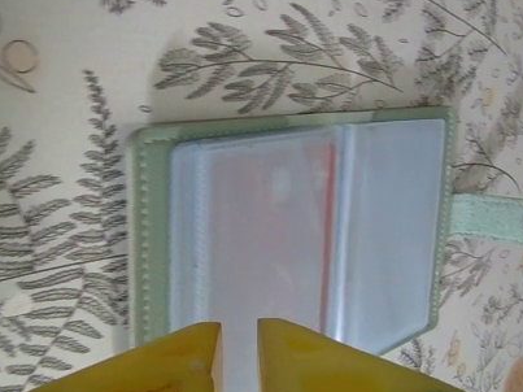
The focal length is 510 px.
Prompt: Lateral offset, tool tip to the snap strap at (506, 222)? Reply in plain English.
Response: 12.5 centimeters to the right, approximately.

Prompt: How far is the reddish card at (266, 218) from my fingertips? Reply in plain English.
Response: It measures 6.2 centimeters.

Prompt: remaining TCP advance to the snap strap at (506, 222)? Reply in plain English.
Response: About 12.7 centimeters along the axis.

